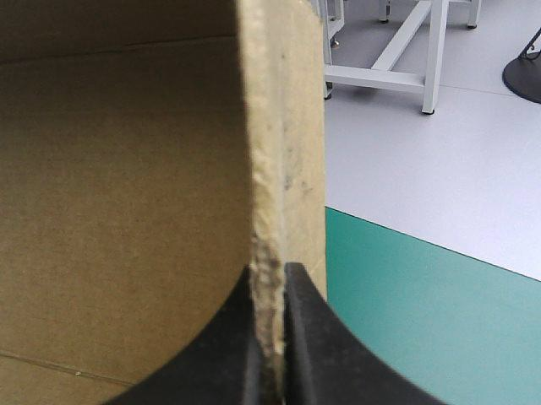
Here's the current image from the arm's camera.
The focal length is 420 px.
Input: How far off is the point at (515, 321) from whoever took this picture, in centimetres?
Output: ~51.3 centimetres
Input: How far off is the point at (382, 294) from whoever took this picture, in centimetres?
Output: ~56.7 centimetres
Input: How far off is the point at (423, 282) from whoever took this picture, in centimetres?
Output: ~57.0 centimetres
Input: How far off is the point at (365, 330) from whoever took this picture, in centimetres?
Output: ~53.8 centimetres
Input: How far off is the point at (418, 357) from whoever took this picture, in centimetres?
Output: ~50.6 centimetres
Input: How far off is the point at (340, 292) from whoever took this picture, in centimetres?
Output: ~57.8 centimetres
